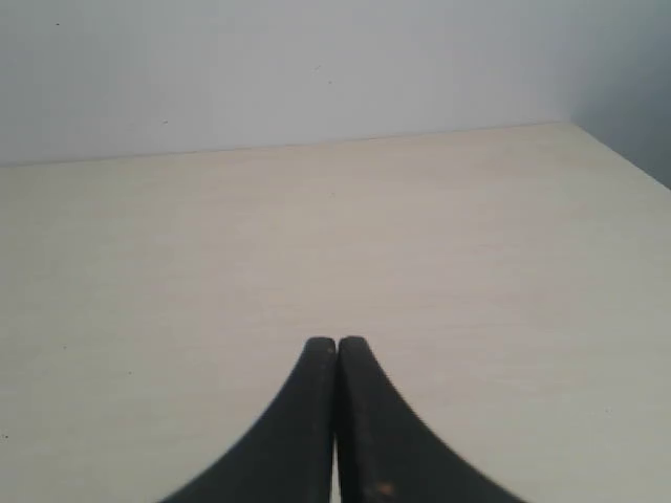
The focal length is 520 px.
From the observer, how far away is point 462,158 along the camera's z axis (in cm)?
61.5

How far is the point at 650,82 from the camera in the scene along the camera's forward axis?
677 millimetres

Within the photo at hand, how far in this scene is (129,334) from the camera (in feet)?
1.262

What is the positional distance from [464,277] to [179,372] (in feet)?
0.760

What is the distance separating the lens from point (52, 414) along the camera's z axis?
0.327 meters

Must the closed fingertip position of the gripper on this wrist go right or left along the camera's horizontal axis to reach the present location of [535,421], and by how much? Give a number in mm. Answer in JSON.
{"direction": "right", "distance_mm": 119}

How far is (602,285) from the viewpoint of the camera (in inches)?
16.12

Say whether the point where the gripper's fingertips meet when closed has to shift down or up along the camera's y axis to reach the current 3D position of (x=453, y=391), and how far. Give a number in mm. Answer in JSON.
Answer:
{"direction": "down", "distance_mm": 69}

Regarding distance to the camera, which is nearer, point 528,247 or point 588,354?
point 588,354

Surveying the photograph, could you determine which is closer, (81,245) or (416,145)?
(81,245)

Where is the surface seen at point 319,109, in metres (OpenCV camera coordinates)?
(-0.019, -0.153, 0.649)

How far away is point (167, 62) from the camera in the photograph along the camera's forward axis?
59.9cm

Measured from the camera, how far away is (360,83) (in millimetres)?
634

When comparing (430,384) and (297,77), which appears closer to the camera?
(430,384)

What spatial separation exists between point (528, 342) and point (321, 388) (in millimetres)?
307

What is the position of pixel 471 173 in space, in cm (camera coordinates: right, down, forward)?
(15.4, -6.5, 58.3)

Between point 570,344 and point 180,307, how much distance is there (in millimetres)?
288

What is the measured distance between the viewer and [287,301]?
1.340 feet

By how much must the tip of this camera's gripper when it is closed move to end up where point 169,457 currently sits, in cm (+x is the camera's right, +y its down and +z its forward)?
(-9.4, 9.8, 17.8)

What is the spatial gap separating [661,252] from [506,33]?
0.315 meters

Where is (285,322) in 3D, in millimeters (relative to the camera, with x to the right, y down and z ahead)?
(-36, 69, 389)

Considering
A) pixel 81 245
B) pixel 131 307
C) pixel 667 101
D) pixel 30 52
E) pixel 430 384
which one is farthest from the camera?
pixel 667 101

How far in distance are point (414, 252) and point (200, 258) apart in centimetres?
19.1

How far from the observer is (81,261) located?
18.32 inches

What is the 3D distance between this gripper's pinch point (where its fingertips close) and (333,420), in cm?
2.3

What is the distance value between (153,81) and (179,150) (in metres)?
0.091

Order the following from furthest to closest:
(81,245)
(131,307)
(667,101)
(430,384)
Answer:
1. (667,101)
2. (81,245)
3. (131,307)
4. (430,384)
